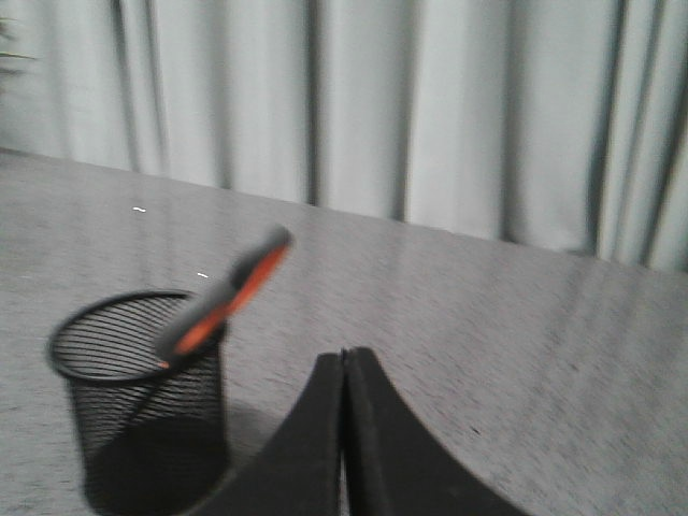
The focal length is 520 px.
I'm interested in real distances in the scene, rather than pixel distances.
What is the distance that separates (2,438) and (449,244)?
49.3 cm

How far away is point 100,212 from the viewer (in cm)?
72.3

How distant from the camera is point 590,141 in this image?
63.9 centimetres

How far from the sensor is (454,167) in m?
0.681

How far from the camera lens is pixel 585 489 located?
0.314 metres

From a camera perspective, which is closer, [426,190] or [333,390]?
[333,390]

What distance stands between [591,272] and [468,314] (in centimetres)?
19.2

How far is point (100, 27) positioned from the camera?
0.824 m

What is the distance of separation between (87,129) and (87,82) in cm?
8.5

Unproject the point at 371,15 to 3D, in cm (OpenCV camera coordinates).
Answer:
(2.9, -29.1, 66.6)

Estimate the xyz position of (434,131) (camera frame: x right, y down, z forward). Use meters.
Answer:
(0.112, -0.149, 0.682)

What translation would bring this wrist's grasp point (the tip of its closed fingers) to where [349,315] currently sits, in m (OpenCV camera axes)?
(0.001, 0.033, 0.376)

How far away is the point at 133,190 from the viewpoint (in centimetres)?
82.0

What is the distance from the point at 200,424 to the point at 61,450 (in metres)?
0.111

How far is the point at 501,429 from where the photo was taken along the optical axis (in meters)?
0.358

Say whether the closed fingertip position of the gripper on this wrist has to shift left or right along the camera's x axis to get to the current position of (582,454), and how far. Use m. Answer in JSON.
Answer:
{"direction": "right", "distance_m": 0.149}

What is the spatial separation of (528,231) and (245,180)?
440 mm

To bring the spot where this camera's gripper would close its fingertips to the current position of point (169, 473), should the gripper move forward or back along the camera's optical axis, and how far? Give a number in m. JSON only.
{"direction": "forward", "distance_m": 0.171}

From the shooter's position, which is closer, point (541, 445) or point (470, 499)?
point (470, 499)

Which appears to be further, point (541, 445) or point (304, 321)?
point (304, 321)

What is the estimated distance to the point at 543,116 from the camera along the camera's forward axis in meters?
0.652

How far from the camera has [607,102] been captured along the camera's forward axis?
0.623 metres

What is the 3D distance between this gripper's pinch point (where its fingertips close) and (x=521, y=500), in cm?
24.1

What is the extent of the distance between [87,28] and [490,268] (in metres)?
0.723

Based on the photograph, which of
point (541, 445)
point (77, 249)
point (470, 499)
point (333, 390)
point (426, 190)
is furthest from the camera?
point (426, 190)

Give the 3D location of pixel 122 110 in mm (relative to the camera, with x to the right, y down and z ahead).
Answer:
(-375, -226, 879)

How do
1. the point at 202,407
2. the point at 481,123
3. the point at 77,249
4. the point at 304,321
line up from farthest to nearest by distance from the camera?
the point at 481,123, the point at 77,249, the point at 304,321, the point at 202,407
